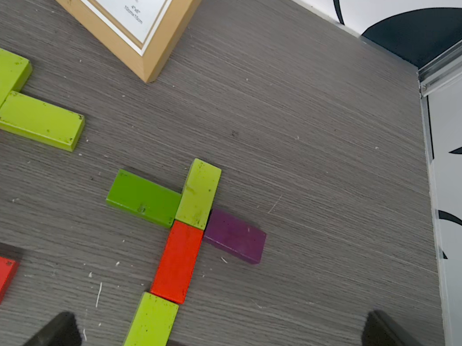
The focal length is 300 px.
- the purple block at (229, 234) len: 6 centimeters
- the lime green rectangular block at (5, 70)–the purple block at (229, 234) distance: 24 centimeters
